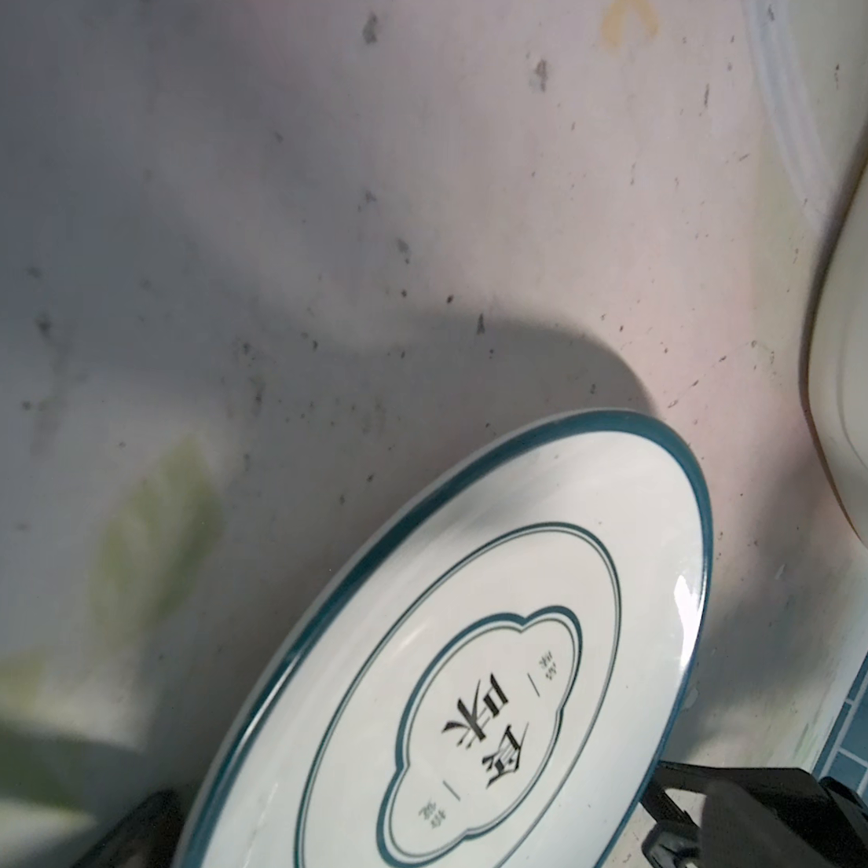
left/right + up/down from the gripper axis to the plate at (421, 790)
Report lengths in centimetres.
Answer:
0.6 centimetres to the left; 3.3 centimetres down
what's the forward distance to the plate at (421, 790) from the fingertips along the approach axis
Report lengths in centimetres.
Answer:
2.5 centimetres
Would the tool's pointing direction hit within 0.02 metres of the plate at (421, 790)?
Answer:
No
